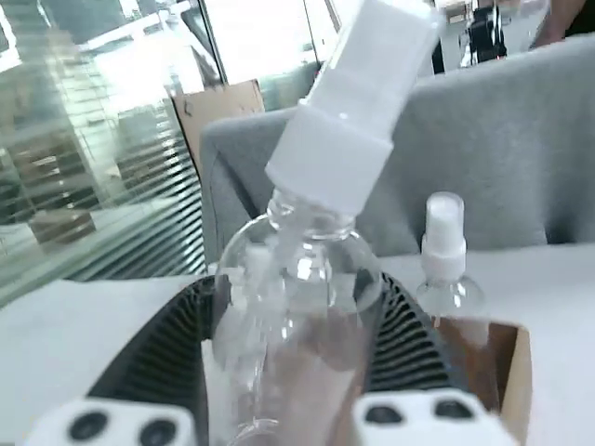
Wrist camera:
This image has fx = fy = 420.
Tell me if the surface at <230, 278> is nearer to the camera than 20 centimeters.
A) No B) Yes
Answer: B) Yes
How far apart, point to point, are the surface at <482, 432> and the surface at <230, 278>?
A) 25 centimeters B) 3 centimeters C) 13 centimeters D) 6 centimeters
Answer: D) 6 centimeters
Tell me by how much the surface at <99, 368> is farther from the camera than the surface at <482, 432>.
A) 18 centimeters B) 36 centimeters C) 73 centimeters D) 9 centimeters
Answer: B) 36 centimeters
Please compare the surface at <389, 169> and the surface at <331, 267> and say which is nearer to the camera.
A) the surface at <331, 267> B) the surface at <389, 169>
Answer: A) the surface at <331, 267>
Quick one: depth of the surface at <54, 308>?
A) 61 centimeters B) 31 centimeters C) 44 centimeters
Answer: A) 61 centimeters
